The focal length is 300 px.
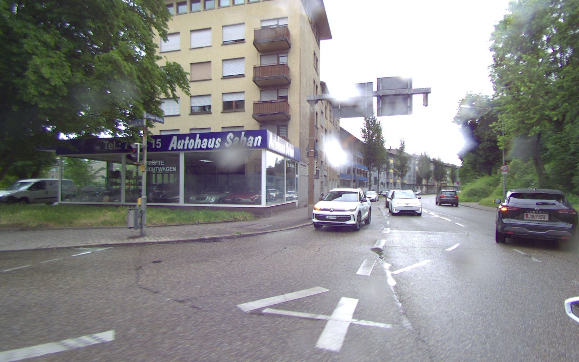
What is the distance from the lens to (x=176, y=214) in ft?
39.7

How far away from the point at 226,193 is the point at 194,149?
3467 millimetres

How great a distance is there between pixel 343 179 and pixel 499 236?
160ft

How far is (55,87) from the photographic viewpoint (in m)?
9.19

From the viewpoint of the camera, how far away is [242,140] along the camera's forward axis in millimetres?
15675

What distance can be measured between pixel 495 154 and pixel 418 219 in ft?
141

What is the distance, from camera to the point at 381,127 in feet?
199

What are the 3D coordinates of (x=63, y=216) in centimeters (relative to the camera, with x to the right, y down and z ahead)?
(-808, 113, 1050)

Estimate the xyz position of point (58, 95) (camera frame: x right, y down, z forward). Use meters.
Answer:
(-8.04, -2.92, 10.26)

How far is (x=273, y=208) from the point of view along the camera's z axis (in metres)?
17.2

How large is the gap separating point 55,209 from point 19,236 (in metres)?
2.71

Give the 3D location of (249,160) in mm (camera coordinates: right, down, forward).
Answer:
(-3422, -1747, 24066)

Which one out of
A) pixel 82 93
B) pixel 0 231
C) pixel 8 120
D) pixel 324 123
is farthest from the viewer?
pixel 324 123

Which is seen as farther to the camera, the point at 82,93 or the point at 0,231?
the point at 82,93

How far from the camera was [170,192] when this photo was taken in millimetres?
17527

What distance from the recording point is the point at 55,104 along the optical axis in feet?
34.6

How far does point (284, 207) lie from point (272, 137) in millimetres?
5057

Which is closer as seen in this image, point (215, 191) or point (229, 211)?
point (229, 211)

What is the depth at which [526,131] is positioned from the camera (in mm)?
22705

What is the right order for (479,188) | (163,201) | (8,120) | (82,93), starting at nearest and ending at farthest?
(82,93), (8,120), (163,201), (479,188)

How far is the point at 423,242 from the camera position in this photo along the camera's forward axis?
8276 millimetres

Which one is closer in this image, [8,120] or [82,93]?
[82,93]

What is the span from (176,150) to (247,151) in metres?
4.46
